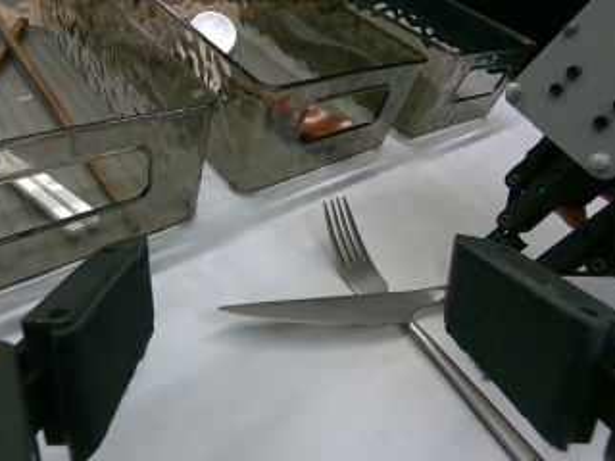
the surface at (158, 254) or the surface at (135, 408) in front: The surface at (135, 408)
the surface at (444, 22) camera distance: 45.8 cm
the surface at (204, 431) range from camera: 16.1 cm
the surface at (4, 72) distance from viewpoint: 27.7 cm
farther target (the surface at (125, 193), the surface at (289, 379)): The surface at (125, 193)
